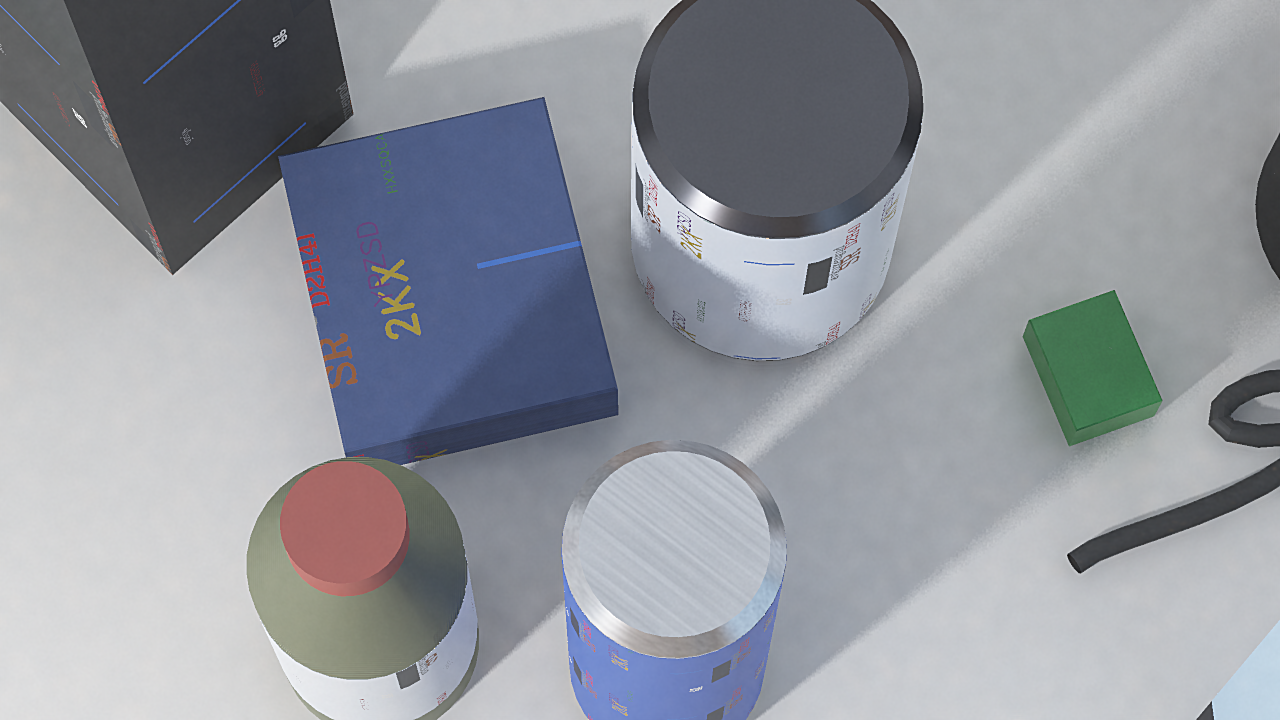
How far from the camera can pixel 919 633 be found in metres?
0.899

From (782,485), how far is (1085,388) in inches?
3.46

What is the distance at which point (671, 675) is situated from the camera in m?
0.782

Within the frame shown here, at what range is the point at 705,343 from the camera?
0.915m

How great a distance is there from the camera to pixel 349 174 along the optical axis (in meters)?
0.912

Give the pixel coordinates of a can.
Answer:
(770, 169)

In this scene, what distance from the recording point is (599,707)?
2.800 feet

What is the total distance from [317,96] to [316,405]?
0.086 metres

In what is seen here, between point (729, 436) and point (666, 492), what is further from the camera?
point (729, 436)

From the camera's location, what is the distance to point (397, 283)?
0.902 meters

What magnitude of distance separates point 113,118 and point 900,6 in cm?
25.3

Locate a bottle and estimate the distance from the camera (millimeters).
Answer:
(365,591), 784 millimeters

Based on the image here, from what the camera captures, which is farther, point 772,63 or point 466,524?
point 466,524

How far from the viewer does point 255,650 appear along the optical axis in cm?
89.6

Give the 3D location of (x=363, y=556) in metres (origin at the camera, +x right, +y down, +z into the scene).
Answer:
(-0.065, 0.046, 0.775)

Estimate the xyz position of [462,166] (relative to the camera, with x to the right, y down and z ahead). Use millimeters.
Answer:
(-49, -54, 913)

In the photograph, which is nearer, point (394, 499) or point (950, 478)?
point (394, 499)

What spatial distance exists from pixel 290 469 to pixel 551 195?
0.105 metres

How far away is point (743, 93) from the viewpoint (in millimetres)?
829
